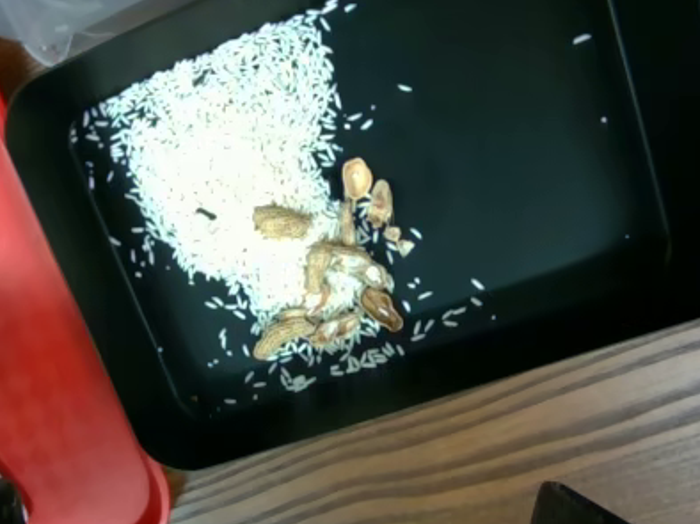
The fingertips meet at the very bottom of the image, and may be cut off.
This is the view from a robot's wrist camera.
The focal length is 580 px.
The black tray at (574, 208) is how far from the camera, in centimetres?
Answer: Roughly 25.8 cm
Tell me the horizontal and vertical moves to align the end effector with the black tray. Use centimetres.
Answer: Right by 13.4 cm / up by 0.0 cm
